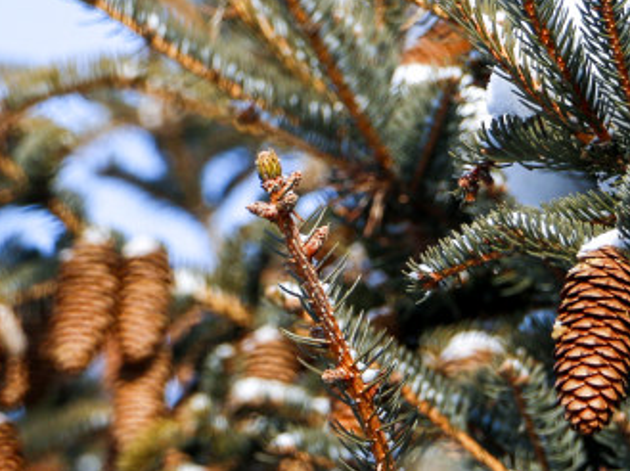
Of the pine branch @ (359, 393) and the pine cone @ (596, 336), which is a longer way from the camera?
The pine cone

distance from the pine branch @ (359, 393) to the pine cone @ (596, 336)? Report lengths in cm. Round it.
19 cm

